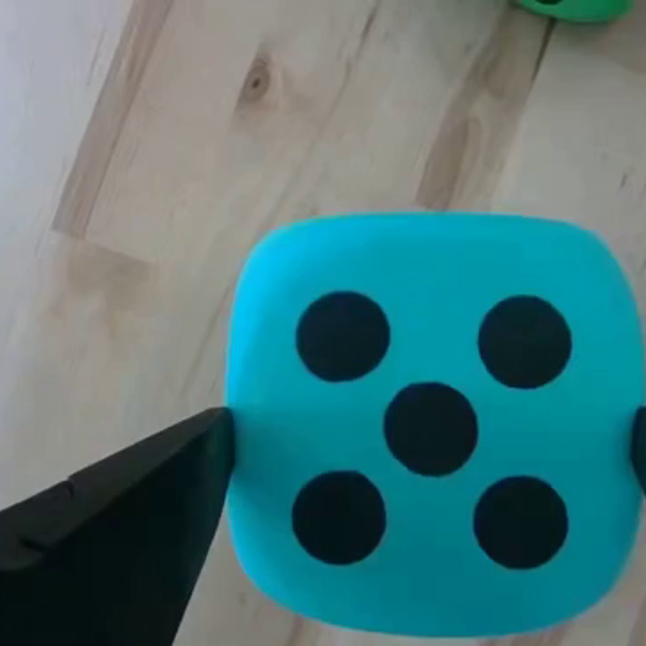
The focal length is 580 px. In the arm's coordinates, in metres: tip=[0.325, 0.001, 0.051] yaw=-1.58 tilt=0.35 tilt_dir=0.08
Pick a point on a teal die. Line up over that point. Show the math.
Teal die: at (433, 422)
Spot straight below the gripper: (437, 429)
Offset right in the picture ≈ -0.001 m
Offset up in the picture ≈ 0.002 m
Picture right, in the arm's axes = (cos(yaw), sin(yaw)) = (cos(-1.58), sin(-1.58)) = (-0.009, -1.000)
Picture up, in the arm's axes = (-sin(yaw), cos(yaw)) = (1.000, -0.009)
Move = offset right * picture right + offset up * picture up = -0.001 * (-0.009, -1.000) + 0.002 * (1.000, -0.009) = (0.002, 0.001) m
Target = tip + move = (0.325, 0.001) + (0.002, 0.001) = (0.327, 0.002) m
Length of the move = sqrt(0.002^2 + 0.001^2) = 0.002 m
Lined up before moving (within 0.02 m)? 0.002 < 0.02, so yes
